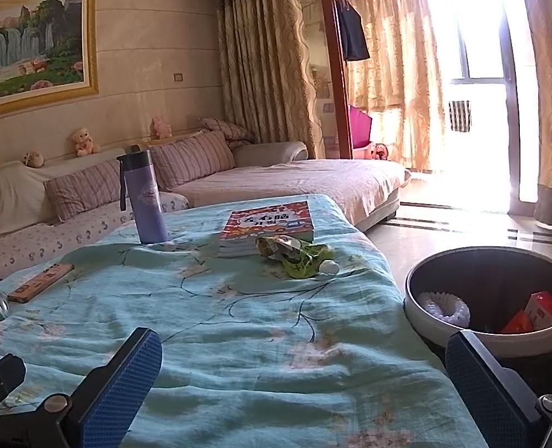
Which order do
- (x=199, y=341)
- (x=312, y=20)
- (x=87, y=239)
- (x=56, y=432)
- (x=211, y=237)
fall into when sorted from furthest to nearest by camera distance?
1. (x=312, y=20)
2. (x=87, y=239)
3. (x=211, y=237)
4. (x=199, y=341)
5. (x=56, y=432)

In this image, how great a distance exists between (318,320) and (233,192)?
152.1 centimetres

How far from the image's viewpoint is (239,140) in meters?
2.96

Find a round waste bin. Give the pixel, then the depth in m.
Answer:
(493, 336), 0.220 m

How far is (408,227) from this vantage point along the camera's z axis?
1994 millimetres

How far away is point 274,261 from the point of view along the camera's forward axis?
50.9cm

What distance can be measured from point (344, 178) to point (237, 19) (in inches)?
81.34

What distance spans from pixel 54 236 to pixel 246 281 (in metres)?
1.51

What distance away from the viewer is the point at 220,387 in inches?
10.40

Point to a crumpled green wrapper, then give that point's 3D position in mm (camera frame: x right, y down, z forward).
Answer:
(294, 256), at (27, 47, 483)

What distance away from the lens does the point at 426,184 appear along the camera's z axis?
2.94 meters

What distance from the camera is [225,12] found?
2791mm

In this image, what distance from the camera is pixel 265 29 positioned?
2.57m

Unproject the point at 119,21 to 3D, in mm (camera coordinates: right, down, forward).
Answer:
(-1341, -1691, 2281)

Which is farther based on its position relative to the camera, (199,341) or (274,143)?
(274,143)

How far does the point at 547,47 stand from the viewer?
1.28m

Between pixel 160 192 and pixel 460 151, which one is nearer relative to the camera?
pixel 160 192

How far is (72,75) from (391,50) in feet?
10.43

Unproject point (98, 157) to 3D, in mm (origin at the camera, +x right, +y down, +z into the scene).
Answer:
(-1306, -491, 2232)
